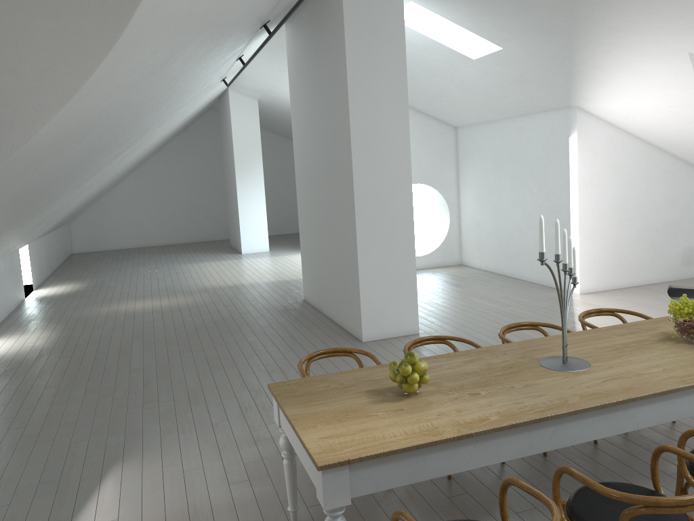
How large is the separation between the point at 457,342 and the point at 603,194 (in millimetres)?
3557

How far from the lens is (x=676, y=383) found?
116 inches

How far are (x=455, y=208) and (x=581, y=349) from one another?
8.09 meters

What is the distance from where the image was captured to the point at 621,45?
20.1 feet

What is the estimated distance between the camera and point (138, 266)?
1416 cm

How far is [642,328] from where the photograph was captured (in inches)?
153

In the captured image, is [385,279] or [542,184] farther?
[542,184]

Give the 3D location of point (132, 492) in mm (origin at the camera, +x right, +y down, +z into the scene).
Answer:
(-1351, 1576, 3784)

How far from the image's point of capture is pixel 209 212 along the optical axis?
18.9 meters

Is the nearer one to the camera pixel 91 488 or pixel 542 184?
pixel 91 488

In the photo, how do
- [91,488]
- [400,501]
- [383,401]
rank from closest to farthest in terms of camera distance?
[383,401], [400,501], [91,488]

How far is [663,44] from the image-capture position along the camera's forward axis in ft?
19.1

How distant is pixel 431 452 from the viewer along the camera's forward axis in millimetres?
2533

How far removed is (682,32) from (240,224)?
1133 cm

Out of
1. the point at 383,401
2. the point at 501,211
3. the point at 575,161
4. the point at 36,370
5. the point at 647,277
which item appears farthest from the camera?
the point at 501,211

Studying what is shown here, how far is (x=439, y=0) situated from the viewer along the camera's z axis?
21.3 feet

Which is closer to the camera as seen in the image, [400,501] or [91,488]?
[400,501]

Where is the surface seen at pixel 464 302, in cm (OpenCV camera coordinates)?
(165, 85, 841)

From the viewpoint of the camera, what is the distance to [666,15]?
531 cm

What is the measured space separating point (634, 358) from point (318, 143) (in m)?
5.17

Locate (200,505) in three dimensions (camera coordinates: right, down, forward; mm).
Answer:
(-872, 1571, 3587)

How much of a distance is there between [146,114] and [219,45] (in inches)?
48.4

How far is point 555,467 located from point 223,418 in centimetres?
256
